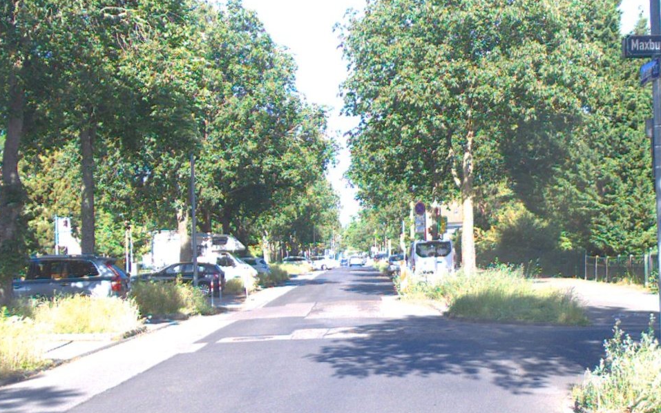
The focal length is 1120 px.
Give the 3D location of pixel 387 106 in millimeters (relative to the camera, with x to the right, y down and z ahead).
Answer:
(1671, -2796, 32901)

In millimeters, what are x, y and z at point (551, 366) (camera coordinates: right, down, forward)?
(3013, 2070, 15017)

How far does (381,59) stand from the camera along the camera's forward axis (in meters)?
33.7

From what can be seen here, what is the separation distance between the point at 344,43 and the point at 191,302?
11.8m

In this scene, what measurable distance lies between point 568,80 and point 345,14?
31.9 feet

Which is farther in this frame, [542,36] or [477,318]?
[542,36]

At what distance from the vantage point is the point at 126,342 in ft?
74.7

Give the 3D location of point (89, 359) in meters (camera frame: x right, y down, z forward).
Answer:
(-4.12, 2.49, 19.20)

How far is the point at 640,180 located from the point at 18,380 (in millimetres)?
30434

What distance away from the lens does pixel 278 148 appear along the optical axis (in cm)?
5186

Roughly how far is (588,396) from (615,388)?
52cm

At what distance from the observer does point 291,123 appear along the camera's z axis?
53552 millimetres

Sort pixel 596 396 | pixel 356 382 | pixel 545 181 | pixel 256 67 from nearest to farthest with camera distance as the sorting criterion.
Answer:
pixel 596 396
pixel 356 382
pixel 545 181
pixel 256 67

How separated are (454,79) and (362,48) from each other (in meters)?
3.10

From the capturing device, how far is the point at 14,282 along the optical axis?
25072 mm

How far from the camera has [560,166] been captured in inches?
1756

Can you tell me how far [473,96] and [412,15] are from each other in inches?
121

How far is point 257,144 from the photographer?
51.1m

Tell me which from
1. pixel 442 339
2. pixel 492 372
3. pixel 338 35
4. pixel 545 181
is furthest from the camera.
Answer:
pixel 545 181

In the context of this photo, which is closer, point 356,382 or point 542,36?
point 356,382

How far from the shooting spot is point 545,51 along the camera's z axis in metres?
34.9

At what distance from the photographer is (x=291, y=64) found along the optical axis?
54347 millimetres

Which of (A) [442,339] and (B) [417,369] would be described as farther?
(A) [442,339]
